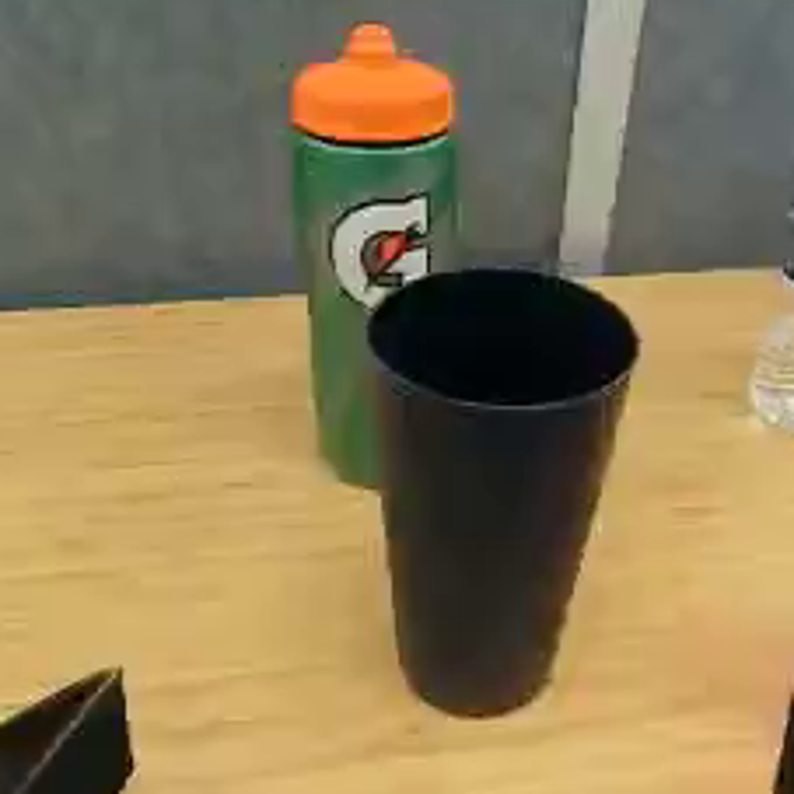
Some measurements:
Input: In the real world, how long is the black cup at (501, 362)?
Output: 17.8 cm
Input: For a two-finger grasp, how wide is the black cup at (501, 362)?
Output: 7.4 cm
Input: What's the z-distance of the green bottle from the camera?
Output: 35.4 cm
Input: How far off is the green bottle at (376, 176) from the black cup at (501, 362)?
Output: 10.3 cm
